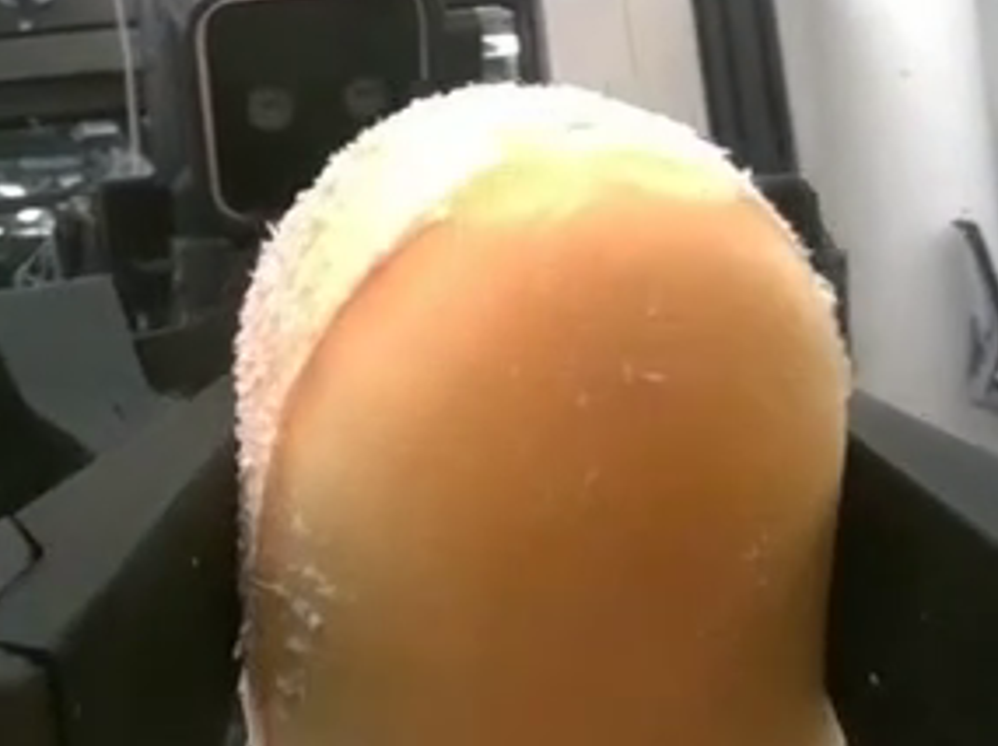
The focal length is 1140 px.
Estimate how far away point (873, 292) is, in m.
4.269
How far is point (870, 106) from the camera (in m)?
4.323
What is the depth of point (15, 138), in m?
4.478
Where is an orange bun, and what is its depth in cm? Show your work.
Position in the image: (544, 380)
Edge pixels: (243, 460), (842, 460)
Apparent size = 842 - 243 = 599 px
True size ≈ 4.4 cm
Distance from the camera = focal length · true size / apparent size = 1140 · 4.4 / 599 = 8.4 cm
